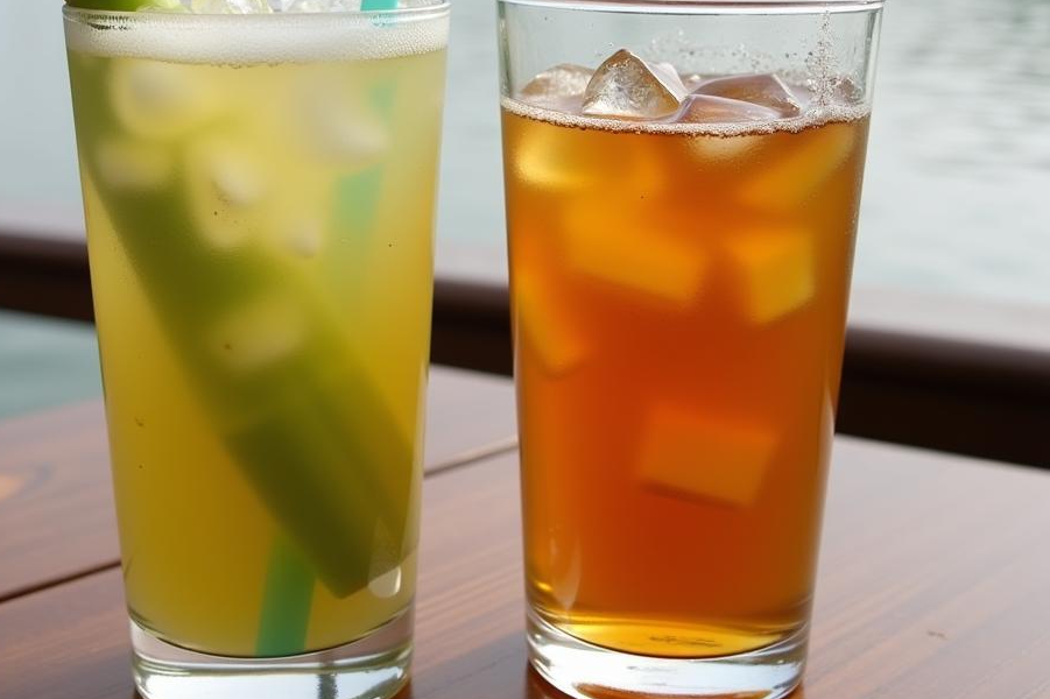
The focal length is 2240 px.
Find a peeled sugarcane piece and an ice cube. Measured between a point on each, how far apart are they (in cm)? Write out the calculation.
Peeled sugarcane piece: at (187, 275), depth ≈ 43.6 cm
Ice cube: at (635, 254), depth ≈ 44.5 cm
Offset in the image plane ≈ 8.8 cm
Depth offset = 44.5 - 43.6 = 0.9 cm
Total distance = √(offset in the image plane² + depth offset²) = √(8.8² + 0.9²) = 8.8 cm
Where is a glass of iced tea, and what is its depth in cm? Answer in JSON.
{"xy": [681, 319], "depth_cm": 44.2}
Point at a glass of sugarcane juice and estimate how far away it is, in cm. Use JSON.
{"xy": [261, 344], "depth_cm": 43.5}
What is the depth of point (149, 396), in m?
0.445
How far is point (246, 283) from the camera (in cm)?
43.5
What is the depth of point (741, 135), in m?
0.439
